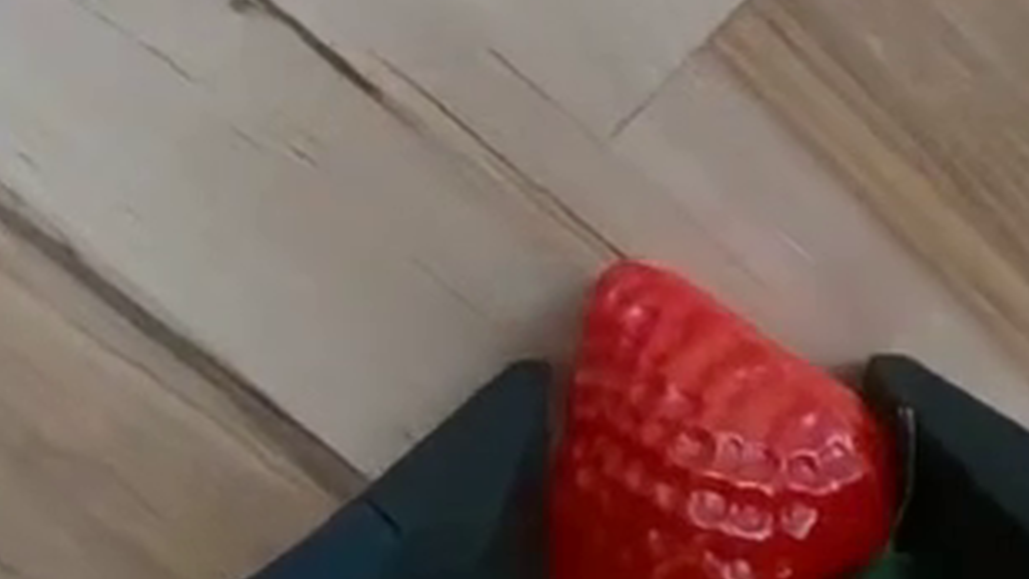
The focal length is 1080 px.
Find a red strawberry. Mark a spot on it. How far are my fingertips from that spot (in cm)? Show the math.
Where the fingertips would meet: at (720, 412), depth ≈ 10.9 cm
Red strawberry: at (724, 454), depth ≈ 8.6 cm
Ahead = object depth − fingertip depth = 8.6 − 10.9 = -2.3 cm
Right of the fingertips ≈ -0.2 cm
Down from the fingertips ≈ -0.1 cm
Distance = √(ahead² + right² + down²) = √((-2.3)² + (-0.2)² + (-0.1)²) = 2.3 cm
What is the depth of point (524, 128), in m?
0.105
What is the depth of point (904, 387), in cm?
9.7
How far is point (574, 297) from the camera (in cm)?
10.9
